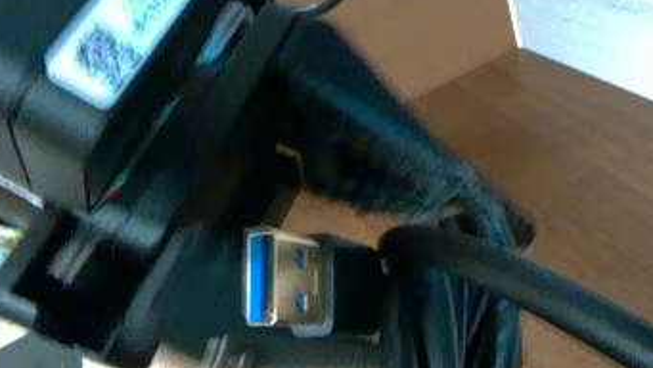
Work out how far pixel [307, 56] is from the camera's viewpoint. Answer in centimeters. 15 centimeters
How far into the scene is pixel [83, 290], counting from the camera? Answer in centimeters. 14 centimeters
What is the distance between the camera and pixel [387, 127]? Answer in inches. 6 inches
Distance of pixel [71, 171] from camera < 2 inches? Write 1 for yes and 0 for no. 0
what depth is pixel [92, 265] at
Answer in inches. 5 inches
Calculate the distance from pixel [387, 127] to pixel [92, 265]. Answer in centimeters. 7 centimeters
